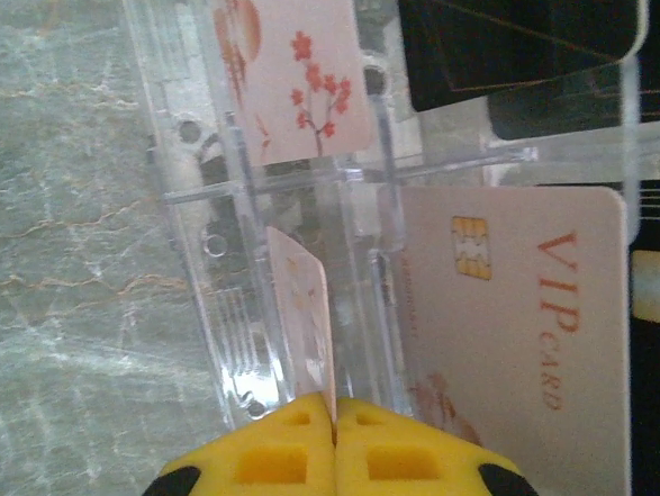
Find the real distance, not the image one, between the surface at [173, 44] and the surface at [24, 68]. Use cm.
4.4 centimeters.
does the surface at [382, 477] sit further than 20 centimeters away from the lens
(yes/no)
No.
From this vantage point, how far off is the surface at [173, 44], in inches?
5.2 inches.
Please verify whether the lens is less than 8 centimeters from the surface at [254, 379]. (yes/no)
No.
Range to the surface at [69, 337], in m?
0.147 meters.
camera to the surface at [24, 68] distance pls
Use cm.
12.9 centimeters.
